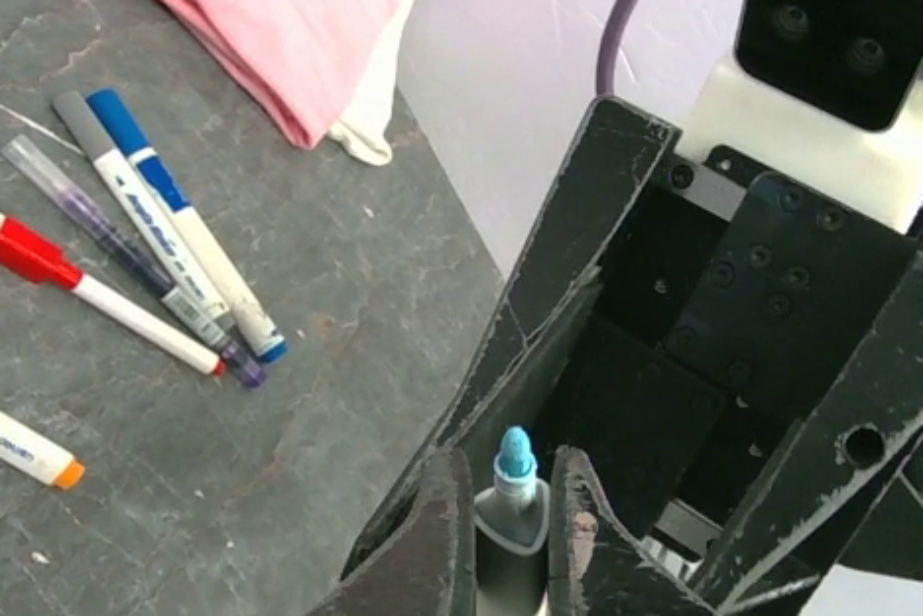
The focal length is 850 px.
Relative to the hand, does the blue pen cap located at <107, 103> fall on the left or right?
Left for the blue pen cap located at <107, 103>.
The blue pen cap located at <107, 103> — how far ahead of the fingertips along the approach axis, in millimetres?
Approx. 251 mm.
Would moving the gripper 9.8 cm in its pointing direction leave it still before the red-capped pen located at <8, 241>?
Yes
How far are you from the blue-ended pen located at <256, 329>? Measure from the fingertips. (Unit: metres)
Close to 0.281 m.
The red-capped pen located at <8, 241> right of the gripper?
No
